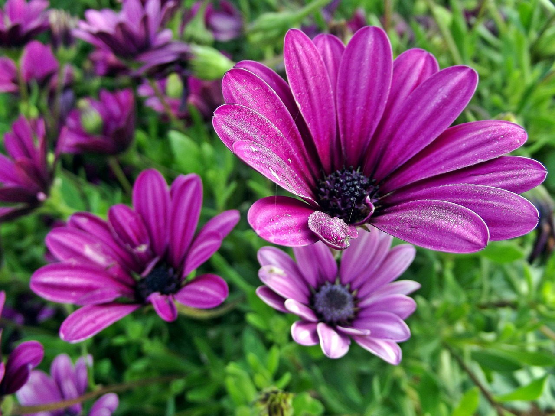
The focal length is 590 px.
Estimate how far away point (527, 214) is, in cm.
10.6
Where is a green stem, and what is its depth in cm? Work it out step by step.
Position in the image: (120, 174)
Opposite edges: (109, 156), (130, 194)
Span in pixels = √((130 - 109)² + (194 - 156)²) = 43 px
Actual span ≈ 1.6 cm
Depth = focal length · actual span / span in pixels = 590 · 1.6 / 43 = 22.0 cm
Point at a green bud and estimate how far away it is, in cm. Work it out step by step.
Position in the image: (209, 63)
Opposite edges: (192, 56), (229, 69)
Span in pixels = √((229 - 192)² + (69 - 56)²) = 39 px
Actual span ≈ 1.2 cm
Depth = focal length · actual span / span in pixels = 590 · 1.2 / 39 = 18.2 cm
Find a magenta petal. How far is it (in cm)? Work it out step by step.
Position in the image: (459, 151)
Opposite edges: (380, 187), (520, 126)
Span in pixels = √((520 - 380)² + (187 - 126)²) = 153 px
Actual span ≈ 3.1 cm
Depth = focal length · actual span / span in pixels = 590 · 3.1 / 153 = 12.0 cm
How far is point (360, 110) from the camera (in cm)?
12.8
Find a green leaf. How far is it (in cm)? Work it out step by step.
Position in the image: (525, 391)
Opposite edges: (497, 401), (546, 383)
Span in pixels = √((546 - 497)² + (401 - 383)²) = 52 px
Actual span ≈ 1.4 cm
Depth = focal length · actual span / span in pixels = 590 · 1.4 / 52 = 15.9 cm
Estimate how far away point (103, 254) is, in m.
0.14
